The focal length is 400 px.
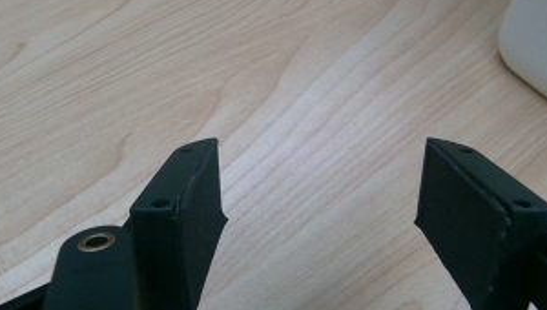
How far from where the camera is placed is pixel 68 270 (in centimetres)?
6.4

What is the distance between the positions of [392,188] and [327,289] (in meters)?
0.050

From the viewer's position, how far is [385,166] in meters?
0.167

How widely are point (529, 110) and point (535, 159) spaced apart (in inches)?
1.13

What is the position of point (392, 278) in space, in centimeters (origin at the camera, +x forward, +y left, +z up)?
(14.1, -4.4, -4.5)

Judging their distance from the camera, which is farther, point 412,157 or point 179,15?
point 179,15

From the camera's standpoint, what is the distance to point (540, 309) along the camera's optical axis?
6.9 centimetres

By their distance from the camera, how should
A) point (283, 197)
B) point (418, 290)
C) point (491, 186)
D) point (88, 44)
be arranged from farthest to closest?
point (88, 44), point (283, 197), point (418, 290), point (491, 186)

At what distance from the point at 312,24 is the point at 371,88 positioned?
0.184 ft

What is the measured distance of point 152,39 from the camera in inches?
8.64

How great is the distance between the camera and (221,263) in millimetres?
147

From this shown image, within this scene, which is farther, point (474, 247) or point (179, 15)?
point (179, 15)

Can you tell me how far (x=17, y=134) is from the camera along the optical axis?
7.33 inches

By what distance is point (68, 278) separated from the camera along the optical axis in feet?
0.206

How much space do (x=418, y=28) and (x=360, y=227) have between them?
12.6 centimetres

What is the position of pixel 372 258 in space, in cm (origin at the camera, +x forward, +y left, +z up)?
(14.5, -3.7, -3.8)

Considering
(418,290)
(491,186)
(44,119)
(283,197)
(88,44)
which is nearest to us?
(491,186)

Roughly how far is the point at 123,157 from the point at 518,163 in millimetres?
171

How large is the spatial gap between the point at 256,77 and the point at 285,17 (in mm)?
50

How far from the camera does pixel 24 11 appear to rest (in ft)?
0.782

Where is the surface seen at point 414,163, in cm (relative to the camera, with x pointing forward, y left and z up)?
(16.7, -6.1, -0.3)

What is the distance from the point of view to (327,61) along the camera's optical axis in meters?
0.204

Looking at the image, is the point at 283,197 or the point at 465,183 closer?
the point at 465,183
